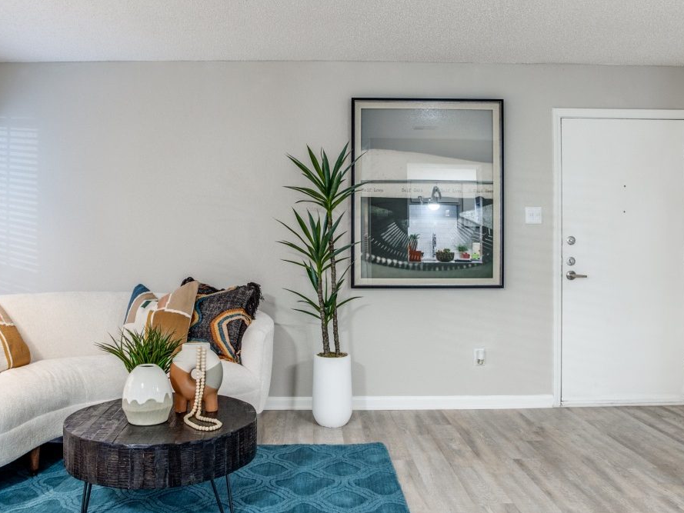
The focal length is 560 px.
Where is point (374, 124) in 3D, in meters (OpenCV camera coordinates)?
(0.21, -0.87, 3.73)

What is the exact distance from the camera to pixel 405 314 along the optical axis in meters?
3.79

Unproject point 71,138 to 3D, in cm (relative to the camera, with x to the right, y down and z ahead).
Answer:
(-178, -78, 362)

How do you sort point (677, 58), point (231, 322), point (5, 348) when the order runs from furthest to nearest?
point (677, 58), point (231, 322), point (5, 348)

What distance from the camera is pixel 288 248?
3.72m

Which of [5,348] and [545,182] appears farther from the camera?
[545,182]

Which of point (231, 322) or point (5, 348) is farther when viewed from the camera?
point (231, 322)

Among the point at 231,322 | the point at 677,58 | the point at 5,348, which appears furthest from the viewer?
the point at 677,58

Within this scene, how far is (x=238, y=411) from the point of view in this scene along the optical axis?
2.26 meters

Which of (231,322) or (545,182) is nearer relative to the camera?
(231,322)

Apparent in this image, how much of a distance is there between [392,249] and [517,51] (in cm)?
147

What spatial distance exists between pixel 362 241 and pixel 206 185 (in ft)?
3.59

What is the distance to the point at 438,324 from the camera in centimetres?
381

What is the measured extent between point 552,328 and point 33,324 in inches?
128

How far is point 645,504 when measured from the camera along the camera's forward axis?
241 centimetres

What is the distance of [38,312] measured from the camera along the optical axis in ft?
10.4

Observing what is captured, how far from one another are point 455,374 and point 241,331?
151 cm

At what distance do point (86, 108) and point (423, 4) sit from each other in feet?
7.38

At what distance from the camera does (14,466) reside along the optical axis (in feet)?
8.68

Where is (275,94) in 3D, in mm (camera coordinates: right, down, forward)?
(-447, -1070, 3704)

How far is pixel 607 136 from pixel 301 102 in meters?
2.07

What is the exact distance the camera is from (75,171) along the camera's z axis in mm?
3618

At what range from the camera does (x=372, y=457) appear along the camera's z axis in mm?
2842
